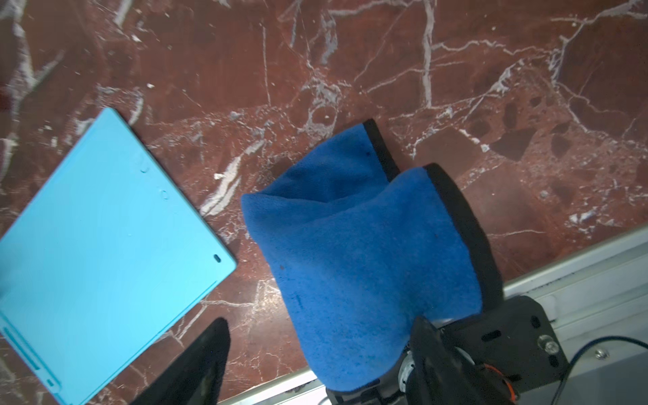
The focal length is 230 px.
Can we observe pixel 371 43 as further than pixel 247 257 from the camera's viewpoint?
No

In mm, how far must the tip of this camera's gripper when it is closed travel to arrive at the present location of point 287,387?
195

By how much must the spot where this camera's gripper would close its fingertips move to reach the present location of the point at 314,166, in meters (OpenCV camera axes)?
(-0.004, -0.077, 0.102)

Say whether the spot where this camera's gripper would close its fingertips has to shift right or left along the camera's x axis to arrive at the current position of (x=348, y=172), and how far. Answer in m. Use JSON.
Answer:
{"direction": "right", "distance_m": 0.025}

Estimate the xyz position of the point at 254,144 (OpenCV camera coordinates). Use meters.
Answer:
(-0.059, -0.047, 0.209)

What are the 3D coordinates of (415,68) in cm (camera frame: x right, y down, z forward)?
(8.0, -10.0, 18.6)

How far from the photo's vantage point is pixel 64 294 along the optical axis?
25.6cm

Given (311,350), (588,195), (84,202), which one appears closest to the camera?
(311,350)

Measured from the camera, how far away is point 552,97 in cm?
17.7

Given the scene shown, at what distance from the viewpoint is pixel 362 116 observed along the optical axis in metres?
0.195

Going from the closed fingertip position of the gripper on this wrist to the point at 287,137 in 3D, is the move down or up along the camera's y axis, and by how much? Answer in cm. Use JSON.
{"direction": "up", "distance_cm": 10.2}

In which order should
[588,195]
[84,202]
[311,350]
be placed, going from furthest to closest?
[84,202] > [588,195] > [311,350]

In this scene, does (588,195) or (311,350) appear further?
(588,195)

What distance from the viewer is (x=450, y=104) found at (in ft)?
0.611

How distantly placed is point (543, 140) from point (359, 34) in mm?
169

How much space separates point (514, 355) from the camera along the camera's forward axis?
0.638 feet

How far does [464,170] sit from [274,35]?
194 mm

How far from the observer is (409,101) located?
19.0cm

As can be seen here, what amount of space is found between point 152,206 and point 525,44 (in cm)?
35.2

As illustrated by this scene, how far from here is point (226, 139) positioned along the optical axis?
0.693 feet

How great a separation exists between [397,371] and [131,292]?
0.280 m

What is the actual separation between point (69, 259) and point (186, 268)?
0.139 metres

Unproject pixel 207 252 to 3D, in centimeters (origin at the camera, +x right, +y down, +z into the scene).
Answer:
(-11.1, 4.9, 22.7)

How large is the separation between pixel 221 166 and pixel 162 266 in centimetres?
11.8

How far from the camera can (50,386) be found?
0.904ft

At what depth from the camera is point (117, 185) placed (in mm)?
230

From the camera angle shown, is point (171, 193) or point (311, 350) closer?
point (311, 350)
